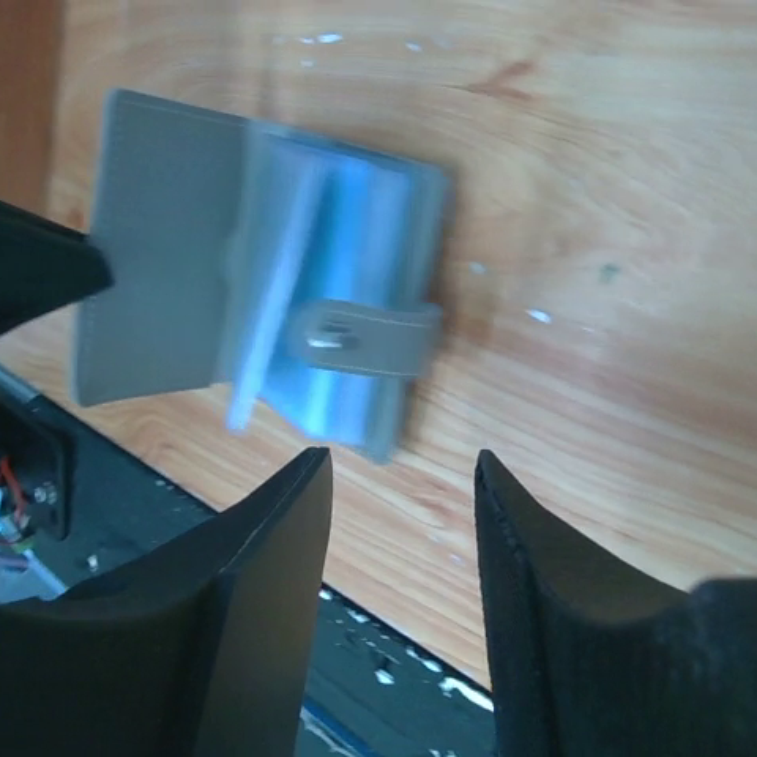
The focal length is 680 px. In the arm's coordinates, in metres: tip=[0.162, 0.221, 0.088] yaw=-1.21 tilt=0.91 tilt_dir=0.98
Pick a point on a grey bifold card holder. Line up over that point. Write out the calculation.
Grey bifold card holder: pixel (265, 237)
Where the gripper would land: (554, 406)
Offset right in the picture ~ -0.083 m
Offset up in the picture ~ 0.052 m
Picture right, in the arm's axes = (cos(yaw), sin(yaw)) = (cos(-1.21), sin(-1.21)) = (0.353, -0.936)
Picture up, in the arm's axes = (-sin(yaw), cos(yaw)) = (0.936, 0.353)
Move = offset right * picture right + offset up * picture up = -0.083 * (0.353, -0.936) + 0.052 * (0.936, 0.353) = (0.019, 0.096) m
Goal = tip + move = (0.162, 0.221) + (0.019, 0.096) = (0.181, 0.317) m
Distance to move = sqrt(0.019**2 + 0.096**2) = 0.098 m
Lined up to begin with (within 0.02 m)? 0.098 >= 0.02, so no
